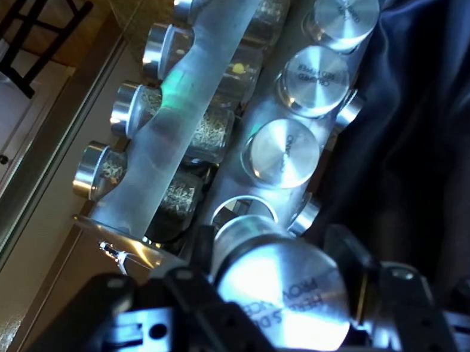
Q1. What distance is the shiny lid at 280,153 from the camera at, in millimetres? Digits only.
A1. 285

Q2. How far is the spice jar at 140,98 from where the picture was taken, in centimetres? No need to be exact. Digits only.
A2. 33

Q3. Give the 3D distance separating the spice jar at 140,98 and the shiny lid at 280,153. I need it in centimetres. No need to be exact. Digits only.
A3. 12

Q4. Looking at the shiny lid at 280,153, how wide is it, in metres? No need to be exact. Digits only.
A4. 0.05

